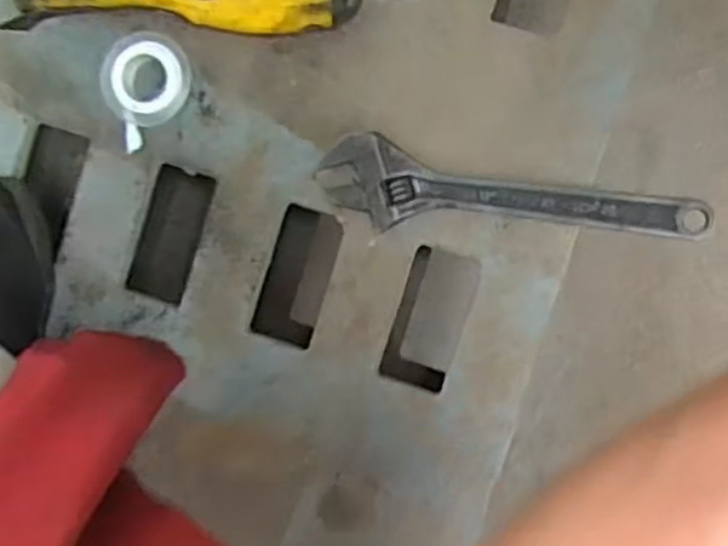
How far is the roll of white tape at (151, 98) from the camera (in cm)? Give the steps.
Edges: (136, 33), (136, 153)
True size ≈ 9.2 cm
Size in the image = 153 − 33 = 120 px
Focal length ≈ 820 px
Depth = focal length × true size / size in the image = 820 × 9.2 / 120 = 62.9 cm
